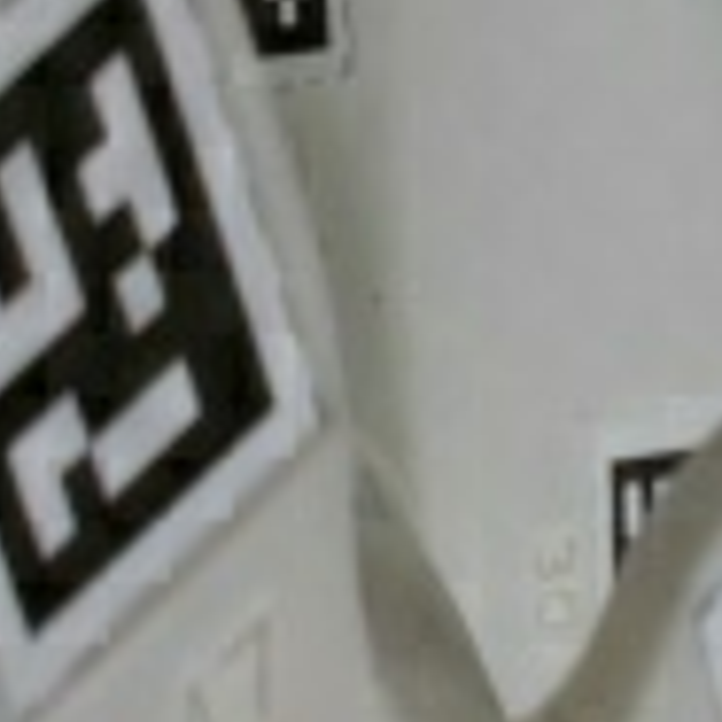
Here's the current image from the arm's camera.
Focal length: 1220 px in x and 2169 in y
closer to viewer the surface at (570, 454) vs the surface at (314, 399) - the surface at (314, 399)
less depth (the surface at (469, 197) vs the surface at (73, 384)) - the surface at (73, 384)
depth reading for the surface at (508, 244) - 20.1 centimetres
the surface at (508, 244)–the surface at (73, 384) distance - 12.3 centimetres
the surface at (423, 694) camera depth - 9.8 centimetres
